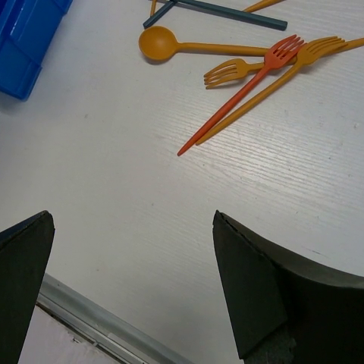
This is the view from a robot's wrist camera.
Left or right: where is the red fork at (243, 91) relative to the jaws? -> right
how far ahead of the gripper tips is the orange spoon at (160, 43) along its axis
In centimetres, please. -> roughly 27.2 cm
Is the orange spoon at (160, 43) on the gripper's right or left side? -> right
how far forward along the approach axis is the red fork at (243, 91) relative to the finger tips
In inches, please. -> roughly 7.8 in
